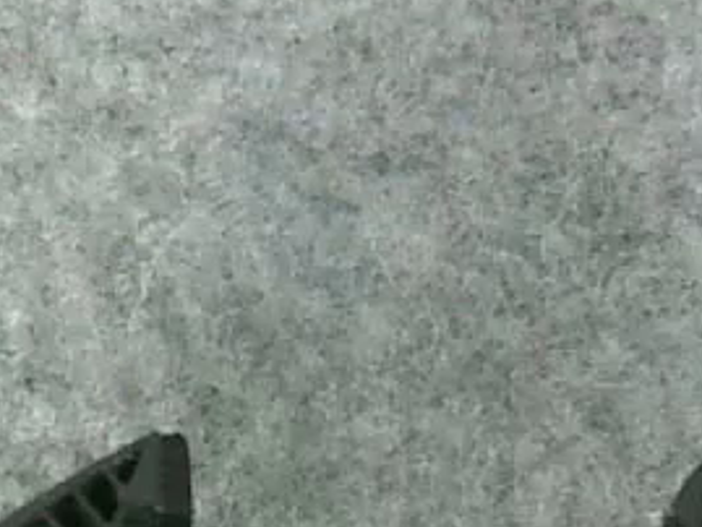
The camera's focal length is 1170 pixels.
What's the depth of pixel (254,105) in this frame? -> ~0.164m
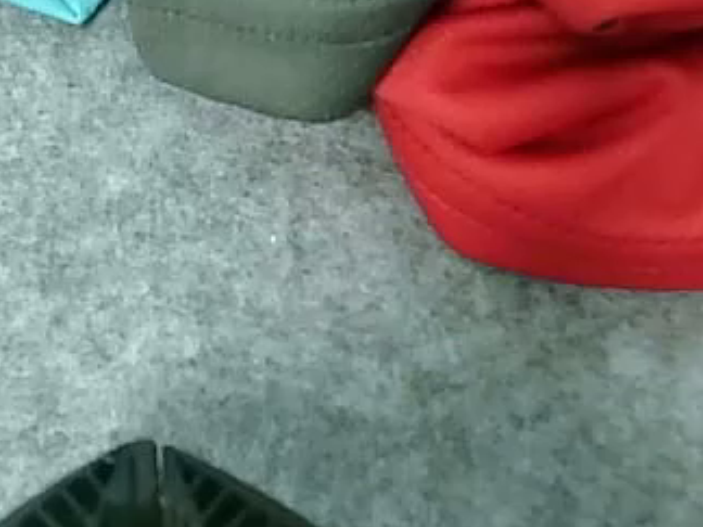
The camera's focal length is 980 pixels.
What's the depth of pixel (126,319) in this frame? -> ~0.151m
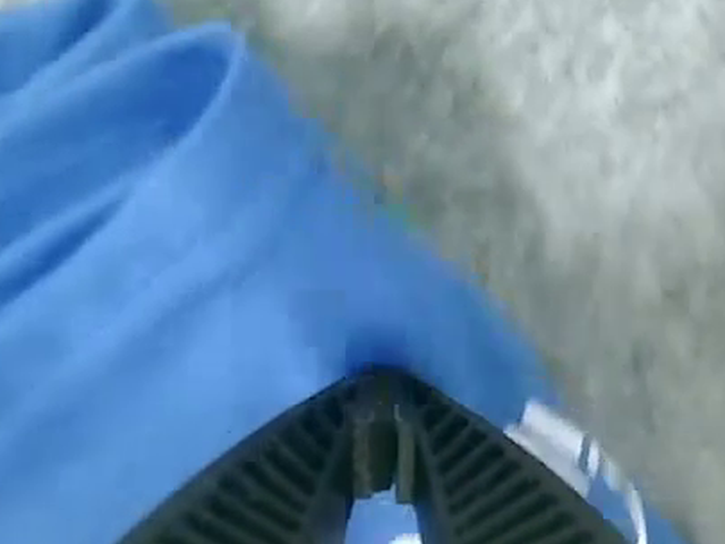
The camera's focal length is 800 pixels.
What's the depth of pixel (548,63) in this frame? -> ~0.149m
